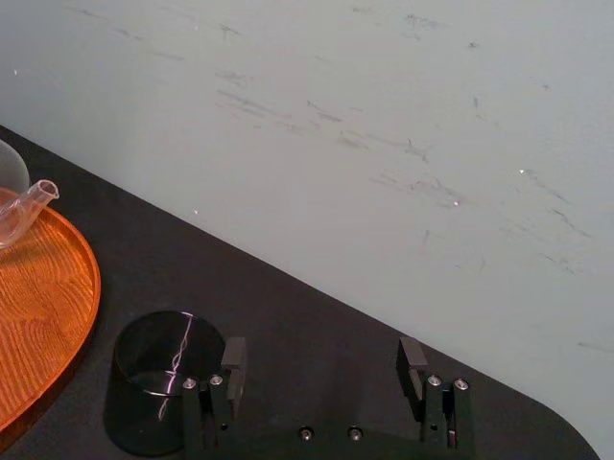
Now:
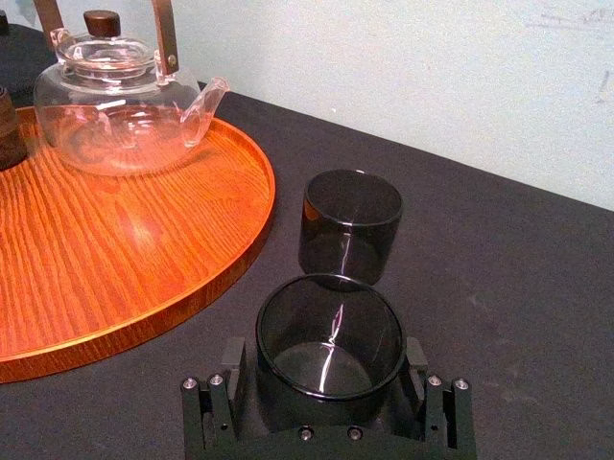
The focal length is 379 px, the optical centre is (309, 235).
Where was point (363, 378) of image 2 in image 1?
out of view
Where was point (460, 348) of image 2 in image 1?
out of view
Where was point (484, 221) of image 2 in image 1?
[320, 357]
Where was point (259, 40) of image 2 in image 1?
[124, 128]
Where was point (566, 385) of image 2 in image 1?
out of view
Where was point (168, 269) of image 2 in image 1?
out of view
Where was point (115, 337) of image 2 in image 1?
out of view
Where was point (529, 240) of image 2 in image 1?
[358, 379]
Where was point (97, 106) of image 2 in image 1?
out of view
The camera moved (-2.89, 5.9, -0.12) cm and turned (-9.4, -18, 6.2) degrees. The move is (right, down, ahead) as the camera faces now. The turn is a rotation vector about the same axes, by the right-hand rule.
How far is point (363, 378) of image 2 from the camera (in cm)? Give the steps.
In image 1: out of view, so can't triangulate
Depth by eye: about 19.0 cm
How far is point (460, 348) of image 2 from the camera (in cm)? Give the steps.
In image 1: out of view, so can't triangulate
Depth by eye: about 22.7 cm
